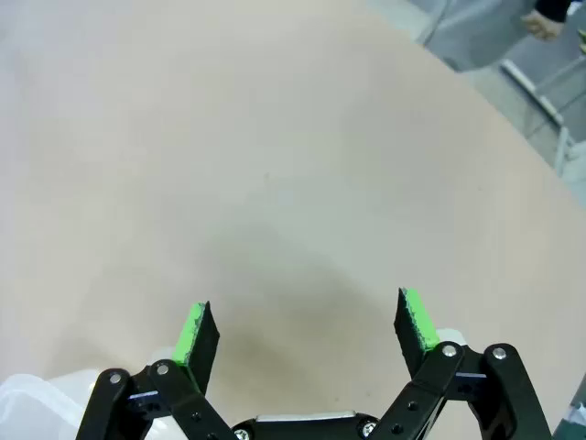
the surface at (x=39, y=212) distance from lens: 221 mm
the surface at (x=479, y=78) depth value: 1285 mm
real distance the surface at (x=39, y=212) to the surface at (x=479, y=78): 1668 mm
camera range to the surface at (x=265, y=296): 239 mm
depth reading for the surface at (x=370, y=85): 266 mm
